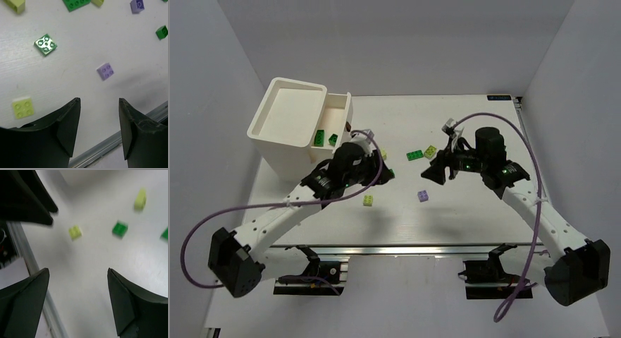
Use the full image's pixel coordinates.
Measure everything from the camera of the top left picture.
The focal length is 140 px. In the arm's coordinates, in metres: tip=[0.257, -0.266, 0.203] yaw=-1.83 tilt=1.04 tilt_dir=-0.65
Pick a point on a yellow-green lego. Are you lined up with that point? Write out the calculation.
Yellow-green lego: pixel (23, 107)
Going straight down, the gripper lands at: (57, 95)
Gap right in the picture: about -0.066 m
Gap up in the picture: about -0.023 m
Picture right, in the arm's axes = (cos(yaw), sin(yaw)) = (cos(-1.83), sin(-1.83)) = (-0.256, -0.967)
Picture up, in the arm's axes = (-sin(yaw), cos(yaw)) = (0.967, -0.256)
Move = gap right * picture right + gap up * picture up = -0.066 * (-0.256, -0.967) + (-0.023) * (0.967, -0.256) = (-0.005, 0.070) m
Target = tip + move = (0.257, -0.266) + (-0.005, 0.070) = (0.252, -0.196) m
Distance to move = sqrt((-0.005)^2 + 0.070^2) = 0.070 m
Lined up (within 0.02 m)? 0.070 >= 0.02, so no
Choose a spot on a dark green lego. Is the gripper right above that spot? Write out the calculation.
Dark green lego: pixel (45, 44)
Going straight down, the gripper lands at: (57, 95)
Gap right in the picture: about -0.030 m
Gap up in the picture: about 0.104 m
Picture right, in the arm's axes = (cos(yaw), sin(yaw)) = (cos(-1.83), sin(-1.83)) = (-0.256, -0.967)
Picture up, in the arm's axes = (-sin(yaw), cos(yaw)) = (0.967, -0.256)
Move = gap right * picture right + gap up * picture up = -0.030 * (-0.256, -0.967) + 0.104 * (0.967, -0.256) = (0.108, 0.002) m
Target = tip + move = (0.257, -0.266) + (0.108, 0.002) = (0.365, -0.264) m
Distance to move = sqrt(0.108^2 + 0.002^2) = 0.108 m
Lined up (within 0.02 m)? 0.108 >= 0.02, so no
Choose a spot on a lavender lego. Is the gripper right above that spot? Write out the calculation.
Lavender lego: pixel (106, 71)
Going straight down, the gripper lands at: (57, 95)
Gap right in the picture: about 0.115 m
Gap up in the picture: about 0.059 m
Picture right, in the arm's axes = (cos(yaw), sin(yaw)) = (cos(-1.83), sin(-1.83)) = (-0.256, -0.967)
Picture up, in the arm's axes = (-sin(yaw), cos(yaw)) = (0.967, -0.256)
Move = gap right * picture right + gap up * picture up = 0.115 * (-0.256, -0.967) + 0.059 * (0.967, -0.256) = (0.028, -0.126) m
Target = tip + move = (0.257, -0.266) + (0.028, -0.126) = (0.285, -0.392) m
Distance to move = sqrt(0.028^2 + (-0.126)^2) = 0.129 m
Lined up (within 0.02 m)? 0.129 >= 0.02, so no
